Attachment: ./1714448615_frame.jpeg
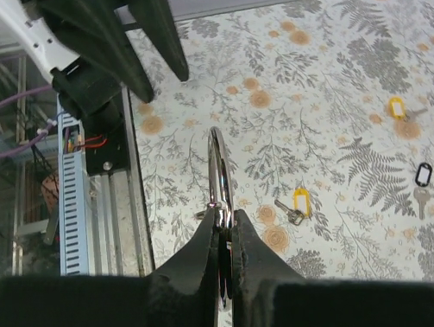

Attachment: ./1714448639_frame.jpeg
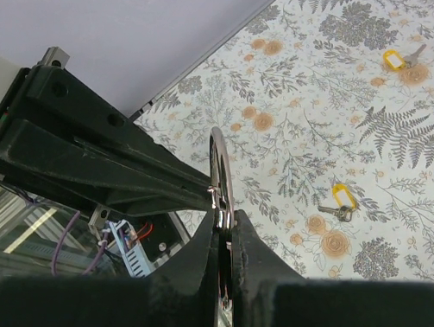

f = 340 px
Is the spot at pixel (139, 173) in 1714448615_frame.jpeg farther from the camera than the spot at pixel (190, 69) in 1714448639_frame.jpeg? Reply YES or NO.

NO

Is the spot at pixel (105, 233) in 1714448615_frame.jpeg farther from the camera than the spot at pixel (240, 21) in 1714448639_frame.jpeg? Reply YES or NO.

NO

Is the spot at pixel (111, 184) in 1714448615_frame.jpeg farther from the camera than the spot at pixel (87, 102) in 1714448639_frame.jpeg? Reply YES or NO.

YES

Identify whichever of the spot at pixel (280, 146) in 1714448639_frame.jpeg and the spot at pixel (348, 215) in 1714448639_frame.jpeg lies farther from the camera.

the spot at pixel (280, 146) in 1714448639_frame.jpeg

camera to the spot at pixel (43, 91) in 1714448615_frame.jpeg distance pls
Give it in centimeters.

65.3 cm

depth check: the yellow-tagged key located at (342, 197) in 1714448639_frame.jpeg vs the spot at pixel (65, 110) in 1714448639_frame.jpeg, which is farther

the yellow-tagged key located at (342, 197) in 1714448639_frame.jpeg

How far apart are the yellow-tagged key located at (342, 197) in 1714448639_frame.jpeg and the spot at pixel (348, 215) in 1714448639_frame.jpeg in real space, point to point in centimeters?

3.2 cm

